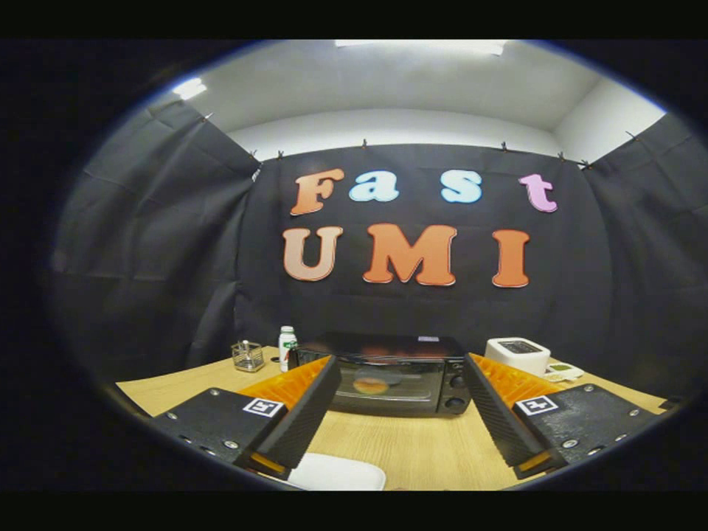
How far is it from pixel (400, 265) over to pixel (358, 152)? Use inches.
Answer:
approximately 28.8 in
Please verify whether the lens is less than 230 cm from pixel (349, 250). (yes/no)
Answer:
yes
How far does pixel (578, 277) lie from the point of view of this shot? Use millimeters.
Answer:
approximately 716 mm
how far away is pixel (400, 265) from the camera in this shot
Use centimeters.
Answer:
approximately 95.5 cm
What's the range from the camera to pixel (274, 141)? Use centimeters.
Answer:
approximately 189.5 cm
